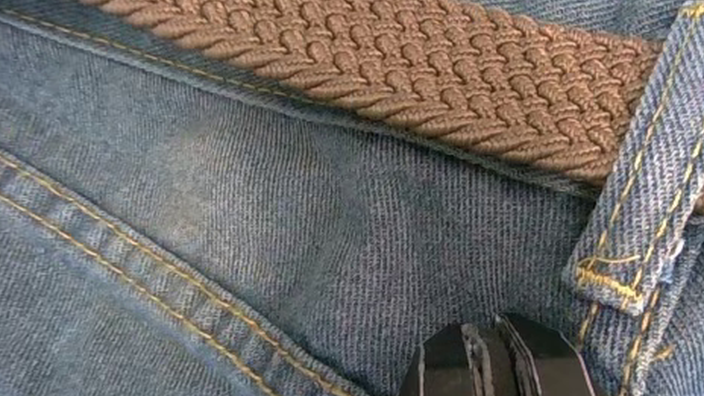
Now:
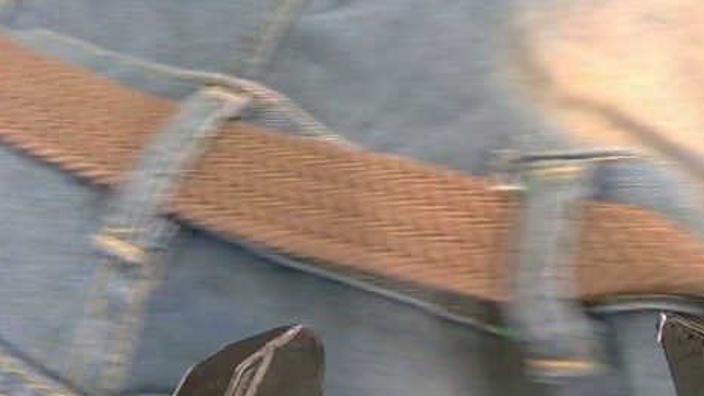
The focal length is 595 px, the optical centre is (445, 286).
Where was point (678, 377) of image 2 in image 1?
on the gripper
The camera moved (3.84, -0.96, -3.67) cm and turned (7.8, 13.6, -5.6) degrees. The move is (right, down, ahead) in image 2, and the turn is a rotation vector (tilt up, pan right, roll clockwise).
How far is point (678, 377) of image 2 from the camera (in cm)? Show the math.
In image 1: it moves with the camera, so can't triangulate
Depth ≈ 9.7 cm
